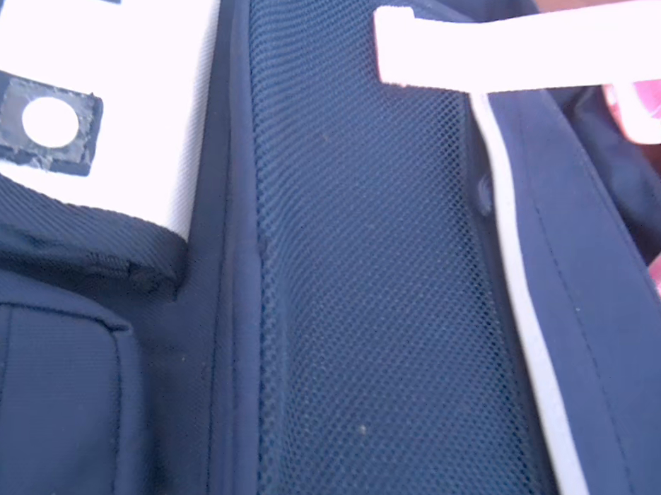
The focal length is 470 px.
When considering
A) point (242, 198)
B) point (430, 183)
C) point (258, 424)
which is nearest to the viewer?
point (258, 424)

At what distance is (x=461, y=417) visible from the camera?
0.117 metres

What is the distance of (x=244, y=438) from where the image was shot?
0.085 m

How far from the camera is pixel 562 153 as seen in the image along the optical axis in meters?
0.177

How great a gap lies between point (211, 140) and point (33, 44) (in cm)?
5.6

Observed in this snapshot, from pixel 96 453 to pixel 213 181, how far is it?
0.075 meters

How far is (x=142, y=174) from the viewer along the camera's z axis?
12.8cm

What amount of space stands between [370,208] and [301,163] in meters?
0.022

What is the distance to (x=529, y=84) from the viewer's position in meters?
0.173

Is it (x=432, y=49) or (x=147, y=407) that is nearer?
(x=147, y=407)

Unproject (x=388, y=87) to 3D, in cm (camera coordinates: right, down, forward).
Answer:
(1.6, -4.5, 16.0)

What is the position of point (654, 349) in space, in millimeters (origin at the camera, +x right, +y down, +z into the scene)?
(94, 30, 162)

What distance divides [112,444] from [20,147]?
75mm

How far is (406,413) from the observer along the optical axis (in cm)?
11.2

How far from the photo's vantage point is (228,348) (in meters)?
0.094

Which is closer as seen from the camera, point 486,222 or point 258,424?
point 258,424

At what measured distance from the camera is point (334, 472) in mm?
98
